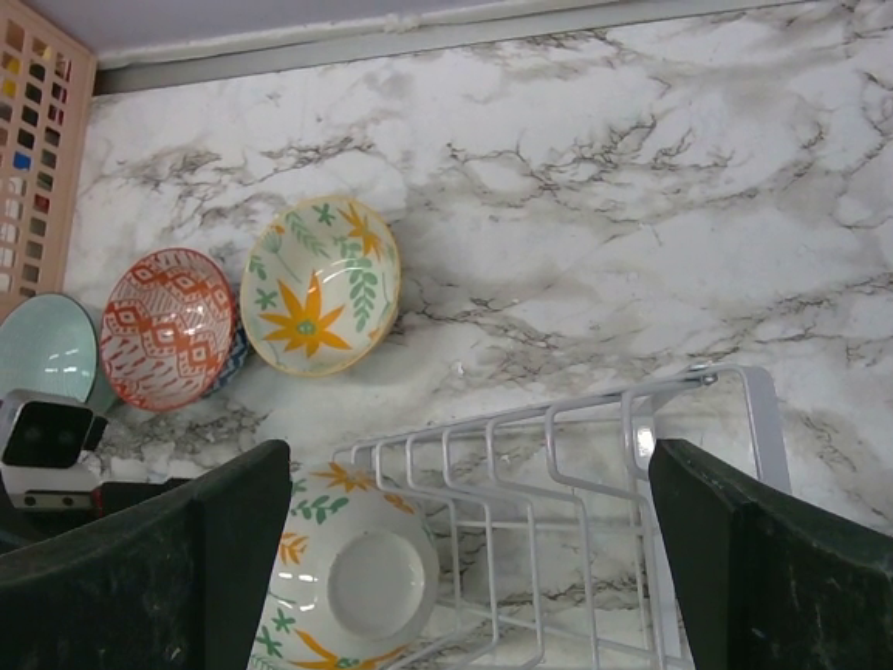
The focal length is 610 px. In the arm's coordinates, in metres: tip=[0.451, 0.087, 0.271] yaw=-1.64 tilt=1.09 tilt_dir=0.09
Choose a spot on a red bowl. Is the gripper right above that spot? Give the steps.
Red bowl: pixel (166, 333)
Spot straight below the gripper: (598, 472)
Offset right in the image ~ -0.328 m
Offset up in the image ~ 0.111 m
Image right, in the arm's axes = (cos(yaw), sin(yaw)) = (cos(-1.64), sin(-1.64)) = (-0.069, -0.998)
Image up, in the arm's axes = (-sin(yaw), cos(yaw)) = (0.998, -0.069)
Move = offset right * image right + offset up * image up = -0.328 * (-0.069, -0.998) + 0.111 * (0.998, -0.069) = (0.133, 0.320) m
Goal = tip + move = (0.451, 0.087) + (0.133, 0.320) = (0.584, 0.407) m
Length of the move = sqrt(0.133**2 + 0.320**2) = 0.347 m
Lined up (within 0.02 m)? 0.347 >= 0.02, so no
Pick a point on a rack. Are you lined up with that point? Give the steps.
Rack: pixel (534, 494)
Spot straight below the gripper: (598, 472)
Offset right in the image ~ -0.042 m
Offset up in the image ~ -0.014 m
Image right, in the arm's axes = (cos(yaw), sin(yaw)) = (cos(-1.64), sin(-1.64)) = (-0.069, -0.998)
Image up, in the arm's axes = (-sin(yaw), cos(yaw)) = (0.998, -0.069)
Move = offset right * image right + offset up * image up = -0.042 * (-0.069, -0.998) + (-0.014) * (0.998, -0.069) = (-0.011, 0.043) m
Goal = tip + move = (0.451, 0.087) + (-0.011, 0.043) = (0.440, 0.130) m
Length of the move = sqrt((-0.011)**2 + 0.043**2) = 0.044 m
Lined up (within 0.02 m)? 0.044 >= 0.02, so no
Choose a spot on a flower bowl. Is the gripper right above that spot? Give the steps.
Flower bowl: pixel (321, 271)
Spot straight below the gripper: (598, 472)
Offset right in the image ~ -0.194 m
Offset up in the image ~ 0.147 m
Image right, in the arm's axes = (cos(yaw), sin(yaw)) = (cos(-1.64), sin(-1.64)) = (-0.069, -0.998)
Image up, in the arm's axes = (-sin(yaw), cos(yaw)) = (0.998, -0.069)
Move = offset right * image right + offset up * image up = -0.194 * (-0.069, -0.998) + 0.147 * (0.998, -0.069) = (0.160, 0.183) m
Goal = tip + move = (0.451, 0.087) + (0.160, 0.183) = (0.611, 0.270) m
Length of the move = sqrt(0.160**2 + 0.183**2) = 0.243 m
Lined up (within 0.02 m)? 0.243 >= 0.02, so no
